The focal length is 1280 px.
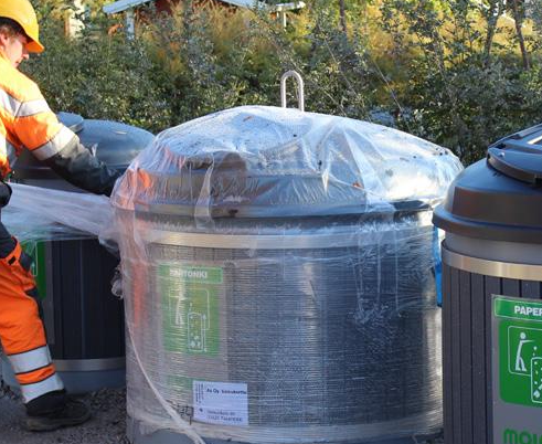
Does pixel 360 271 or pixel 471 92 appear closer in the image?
pixel 360 271

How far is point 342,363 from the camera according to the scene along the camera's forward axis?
450cm

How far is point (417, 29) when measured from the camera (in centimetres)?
647

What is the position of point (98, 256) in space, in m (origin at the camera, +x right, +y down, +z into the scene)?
(-0.75, 0.15, 5.57)

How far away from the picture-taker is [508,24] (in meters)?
6.86

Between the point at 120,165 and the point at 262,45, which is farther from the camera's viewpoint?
the point at 262,45

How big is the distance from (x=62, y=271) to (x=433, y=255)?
1749mm

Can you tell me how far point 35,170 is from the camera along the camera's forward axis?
5687 millimetres

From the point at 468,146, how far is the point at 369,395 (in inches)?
87.6

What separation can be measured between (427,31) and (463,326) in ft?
9.56

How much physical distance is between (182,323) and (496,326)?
1.30 metres

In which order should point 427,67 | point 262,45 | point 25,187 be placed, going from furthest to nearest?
point 262,45 > point 427,67 > point 25,187

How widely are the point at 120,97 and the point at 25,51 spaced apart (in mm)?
2379

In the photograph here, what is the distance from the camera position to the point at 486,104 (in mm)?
6325

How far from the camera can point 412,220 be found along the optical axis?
4584mm

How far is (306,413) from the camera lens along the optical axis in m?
4.51

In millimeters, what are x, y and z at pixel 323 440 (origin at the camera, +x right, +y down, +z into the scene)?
(187, 768, 4531)

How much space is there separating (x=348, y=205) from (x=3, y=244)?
1.46 metres

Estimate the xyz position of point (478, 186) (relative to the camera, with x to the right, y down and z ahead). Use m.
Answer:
(0.61, -0.11, 3.78)

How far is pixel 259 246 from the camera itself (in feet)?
14.4

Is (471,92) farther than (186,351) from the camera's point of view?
Yes

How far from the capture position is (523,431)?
3.70 metres

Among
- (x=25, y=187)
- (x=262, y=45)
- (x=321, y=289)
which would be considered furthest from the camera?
(x=262, y=45)
